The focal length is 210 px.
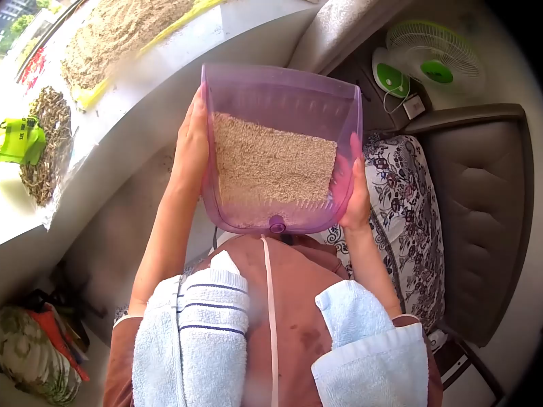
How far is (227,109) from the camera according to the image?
0.296 metres

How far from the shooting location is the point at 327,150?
1.164 feet

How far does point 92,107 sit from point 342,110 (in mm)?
732

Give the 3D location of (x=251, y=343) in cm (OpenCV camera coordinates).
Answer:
(-1.4, 12.6, 15.7)

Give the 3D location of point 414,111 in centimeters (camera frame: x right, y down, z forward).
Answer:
(73.4, -46.4, 79.6)

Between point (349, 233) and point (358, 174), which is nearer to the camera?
point (358, 174)

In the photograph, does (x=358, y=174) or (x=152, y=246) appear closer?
(x=152, y=246)

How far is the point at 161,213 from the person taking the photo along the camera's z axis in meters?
0.242

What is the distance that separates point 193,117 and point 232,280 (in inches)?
8.06

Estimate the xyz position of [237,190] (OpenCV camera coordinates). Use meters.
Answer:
(-0.055, -0.021, 0.334)

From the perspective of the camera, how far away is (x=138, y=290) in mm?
237

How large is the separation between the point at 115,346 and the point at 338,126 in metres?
0.474

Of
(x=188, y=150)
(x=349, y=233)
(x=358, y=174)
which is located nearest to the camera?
(x=188, y=150)

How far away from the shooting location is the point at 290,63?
3.020ft

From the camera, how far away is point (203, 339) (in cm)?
13.4

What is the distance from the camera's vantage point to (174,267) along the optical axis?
0.268 m

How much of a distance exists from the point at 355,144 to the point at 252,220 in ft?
0.704

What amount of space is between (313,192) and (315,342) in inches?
10.15

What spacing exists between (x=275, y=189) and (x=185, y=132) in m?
0.174

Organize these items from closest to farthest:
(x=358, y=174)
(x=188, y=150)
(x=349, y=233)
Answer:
(x=188, y=150), (x=358, y=174), (x=349, y=233)

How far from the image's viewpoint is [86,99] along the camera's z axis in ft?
1.410

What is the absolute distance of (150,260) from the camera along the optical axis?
243 mm

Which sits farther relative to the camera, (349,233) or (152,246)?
(349,233)
